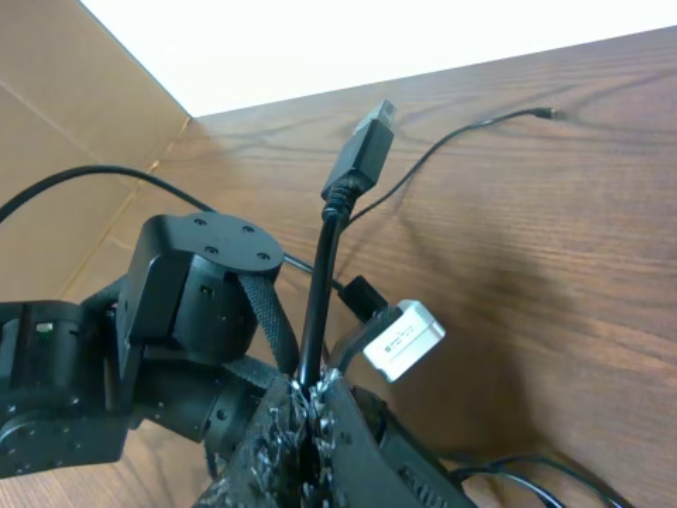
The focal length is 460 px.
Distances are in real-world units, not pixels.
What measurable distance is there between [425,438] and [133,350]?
241 millimetres

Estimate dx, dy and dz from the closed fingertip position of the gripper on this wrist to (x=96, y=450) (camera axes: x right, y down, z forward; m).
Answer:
(-0.104, 0.058, 0.109)

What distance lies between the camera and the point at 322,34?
65.9cm

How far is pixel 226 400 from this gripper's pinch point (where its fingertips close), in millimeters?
155

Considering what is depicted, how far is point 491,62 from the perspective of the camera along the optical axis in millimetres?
570

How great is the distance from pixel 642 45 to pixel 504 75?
0.13 m

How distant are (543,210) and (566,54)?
0.693 feet

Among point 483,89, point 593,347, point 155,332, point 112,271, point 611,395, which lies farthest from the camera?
point 112,271

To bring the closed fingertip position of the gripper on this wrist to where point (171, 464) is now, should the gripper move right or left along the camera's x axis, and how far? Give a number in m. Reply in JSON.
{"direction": "left", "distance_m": 0.169}

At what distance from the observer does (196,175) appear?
2.737 feet

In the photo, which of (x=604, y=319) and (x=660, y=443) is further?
(x=604, y=319)

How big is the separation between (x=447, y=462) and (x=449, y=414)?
0.04 meters

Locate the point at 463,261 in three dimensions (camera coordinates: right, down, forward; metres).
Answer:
(0.112, 0.007, 0.428)

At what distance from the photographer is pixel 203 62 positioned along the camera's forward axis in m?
0.84

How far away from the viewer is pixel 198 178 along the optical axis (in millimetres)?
822

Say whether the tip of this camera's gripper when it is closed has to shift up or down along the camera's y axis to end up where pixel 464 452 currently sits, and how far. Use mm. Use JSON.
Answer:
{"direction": "down", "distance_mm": 108}

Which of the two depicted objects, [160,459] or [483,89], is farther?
[483,89]

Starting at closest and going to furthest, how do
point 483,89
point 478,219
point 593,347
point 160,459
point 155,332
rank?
point 155,332
point 593,347
point 478,219
point 160,459
point 483,89

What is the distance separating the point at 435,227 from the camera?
1.538 ft

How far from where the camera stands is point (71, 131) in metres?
0.84

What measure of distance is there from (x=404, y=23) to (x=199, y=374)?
1.720 feet

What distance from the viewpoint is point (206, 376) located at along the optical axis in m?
0.24

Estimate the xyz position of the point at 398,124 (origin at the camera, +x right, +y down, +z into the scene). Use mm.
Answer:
(75, -166, 596)

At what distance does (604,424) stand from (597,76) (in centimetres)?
33.8

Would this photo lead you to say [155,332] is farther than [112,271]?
No

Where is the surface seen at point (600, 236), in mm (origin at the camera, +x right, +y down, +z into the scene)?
(204, -14, 377)

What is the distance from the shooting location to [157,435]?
19.92 inches
